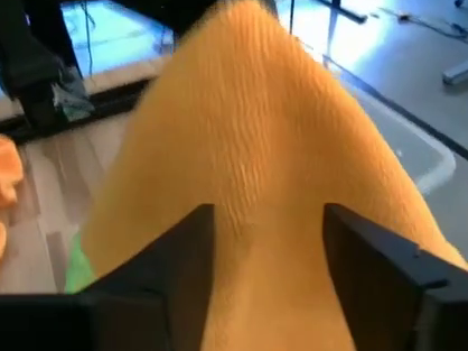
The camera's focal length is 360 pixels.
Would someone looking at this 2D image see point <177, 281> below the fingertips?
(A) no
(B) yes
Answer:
B
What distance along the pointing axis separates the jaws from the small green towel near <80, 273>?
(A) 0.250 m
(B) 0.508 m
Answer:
A
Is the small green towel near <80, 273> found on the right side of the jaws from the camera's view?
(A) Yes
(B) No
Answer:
B
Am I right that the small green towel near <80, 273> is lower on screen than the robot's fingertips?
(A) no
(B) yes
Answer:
B
